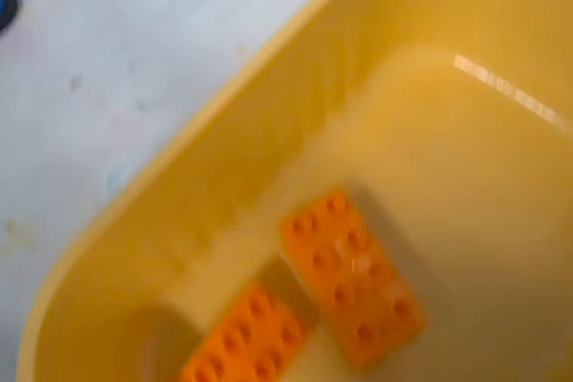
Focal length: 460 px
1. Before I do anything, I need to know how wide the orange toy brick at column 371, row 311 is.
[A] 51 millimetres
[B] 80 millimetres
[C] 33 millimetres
[C]
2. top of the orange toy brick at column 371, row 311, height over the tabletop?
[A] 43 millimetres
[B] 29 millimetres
[B]
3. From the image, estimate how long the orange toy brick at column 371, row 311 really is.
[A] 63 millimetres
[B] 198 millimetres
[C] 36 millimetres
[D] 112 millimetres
[A]
